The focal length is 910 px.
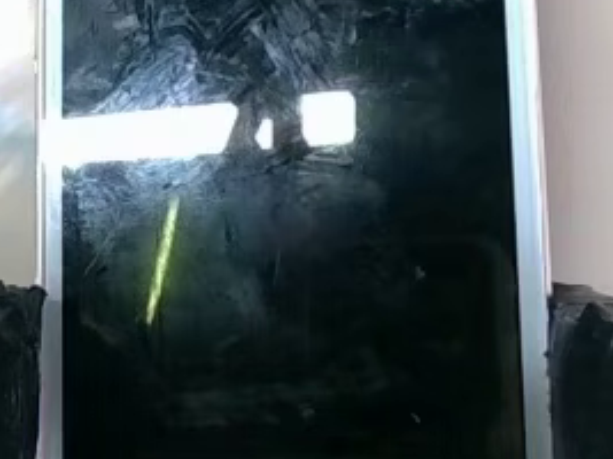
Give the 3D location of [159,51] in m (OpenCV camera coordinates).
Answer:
(-0.017, -0.020, 0.101)

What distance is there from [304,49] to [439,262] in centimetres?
2.7

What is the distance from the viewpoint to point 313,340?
96 mm

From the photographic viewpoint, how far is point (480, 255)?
0.10 m

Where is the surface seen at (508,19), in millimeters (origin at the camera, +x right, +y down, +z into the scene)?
(21, -22, 101)

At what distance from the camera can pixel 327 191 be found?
0.10 meters

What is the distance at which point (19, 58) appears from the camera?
0.12 meters

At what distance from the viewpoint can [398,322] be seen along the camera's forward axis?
0.10m

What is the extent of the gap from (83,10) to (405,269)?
47mm

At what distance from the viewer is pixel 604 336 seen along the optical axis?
0.09 m

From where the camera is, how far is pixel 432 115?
99 millimetres

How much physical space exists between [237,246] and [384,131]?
0.02 meters

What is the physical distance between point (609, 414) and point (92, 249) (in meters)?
0.06

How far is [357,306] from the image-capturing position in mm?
96

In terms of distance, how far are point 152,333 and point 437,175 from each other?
1.36 inches

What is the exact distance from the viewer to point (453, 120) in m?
0.10

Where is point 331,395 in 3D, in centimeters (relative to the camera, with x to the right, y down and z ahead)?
(0.2, 1.7, 9.5)
